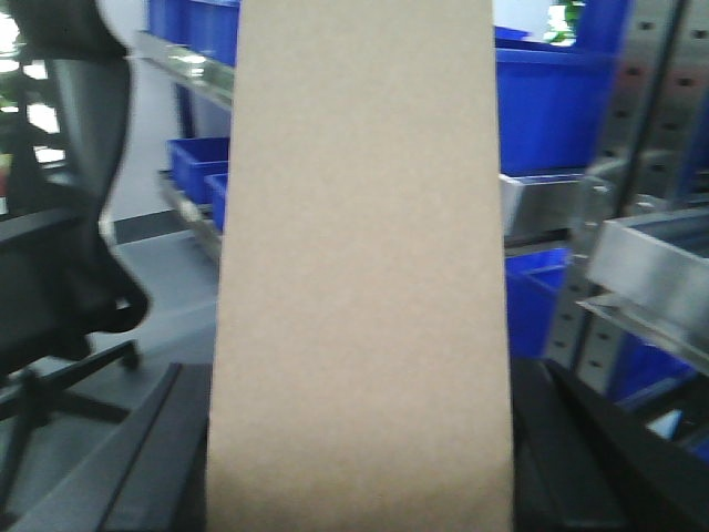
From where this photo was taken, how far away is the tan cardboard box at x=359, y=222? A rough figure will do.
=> approximately 9 centimetres
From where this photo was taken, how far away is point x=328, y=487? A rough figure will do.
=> approximately 8 centimetres
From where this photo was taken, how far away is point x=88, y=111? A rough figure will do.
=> approximately 126 centimetres
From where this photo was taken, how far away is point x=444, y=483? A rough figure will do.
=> approximately 8 centimetres
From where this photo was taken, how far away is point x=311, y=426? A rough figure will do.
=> approximately 8 centimetres
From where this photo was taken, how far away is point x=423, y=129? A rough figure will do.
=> approximately 9 centimetres
